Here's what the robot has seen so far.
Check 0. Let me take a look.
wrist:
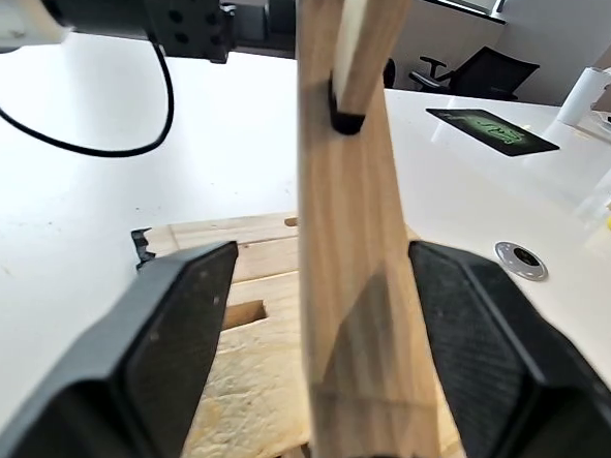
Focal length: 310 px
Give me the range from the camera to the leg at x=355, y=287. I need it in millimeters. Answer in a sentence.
That's 93 millimetres.
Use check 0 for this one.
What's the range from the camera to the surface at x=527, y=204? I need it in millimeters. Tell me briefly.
Roughly 469 millimetres.
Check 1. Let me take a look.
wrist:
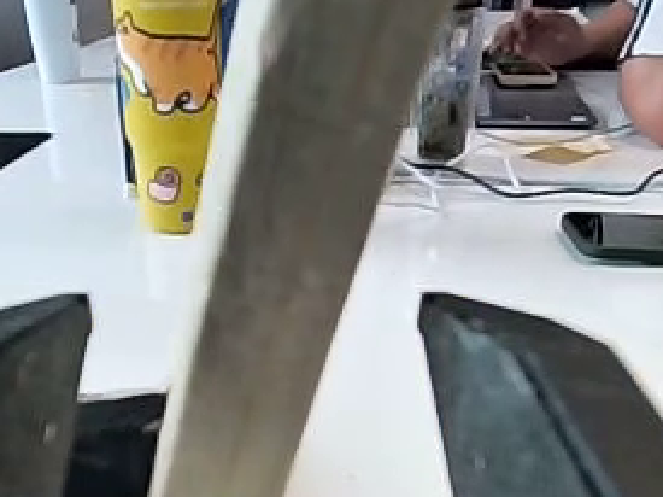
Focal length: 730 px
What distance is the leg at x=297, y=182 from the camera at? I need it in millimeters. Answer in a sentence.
The leg at x=297, y=182 sits about 67 millimetres away.
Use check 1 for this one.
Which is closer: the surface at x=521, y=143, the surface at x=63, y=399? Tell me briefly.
The surface at x=63, y=399, I think.
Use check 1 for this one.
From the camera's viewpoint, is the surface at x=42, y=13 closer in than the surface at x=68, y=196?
no
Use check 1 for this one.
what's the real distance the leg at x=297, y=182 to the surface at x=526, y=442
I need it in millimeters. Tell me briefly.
Straight line: 33 millimetres.
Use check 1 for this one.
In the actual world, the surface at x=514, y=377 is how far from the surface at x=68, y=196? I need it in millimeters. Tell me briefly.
675 millimetres
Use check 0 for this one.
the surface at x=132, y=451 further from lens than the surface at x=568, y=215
no
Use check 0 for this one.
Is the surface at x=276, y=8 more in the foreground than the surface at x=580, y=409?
no
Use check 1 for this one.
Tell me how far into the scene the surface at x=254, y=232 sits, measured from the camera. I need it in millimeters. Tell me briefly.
68 millimetres from the camera.
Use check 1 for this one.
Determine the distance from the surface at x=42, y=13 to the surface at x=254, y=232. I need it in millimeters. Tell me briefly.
Best guess: 1296 millimetres.
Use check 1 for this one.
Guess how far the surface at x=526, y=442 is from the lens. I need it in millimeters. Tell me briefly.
Estimated at 72 millimetres.
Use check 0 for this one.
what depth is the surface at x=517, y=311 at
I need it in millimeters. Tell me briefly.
Roughly 59 millimetres from the viewpoint.
